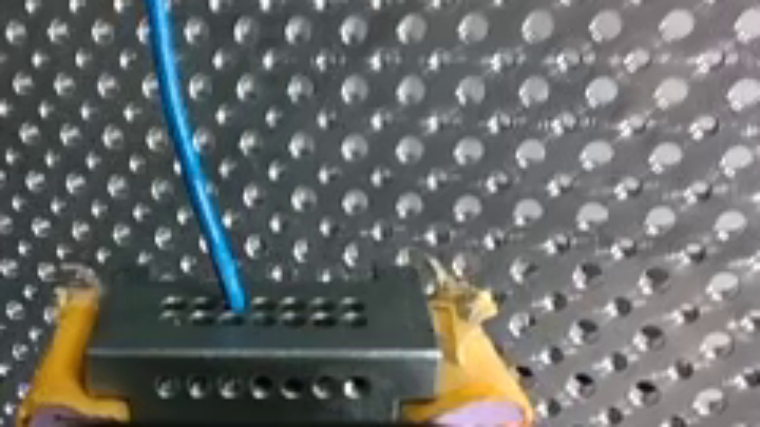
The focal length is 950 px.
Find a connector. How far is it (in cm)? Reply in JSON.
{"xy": [258, 358], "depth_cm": 12.2}
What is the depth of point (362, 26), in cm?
31.8
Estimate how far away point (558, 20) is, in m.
0.29
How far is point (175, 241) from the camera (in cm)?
37.7
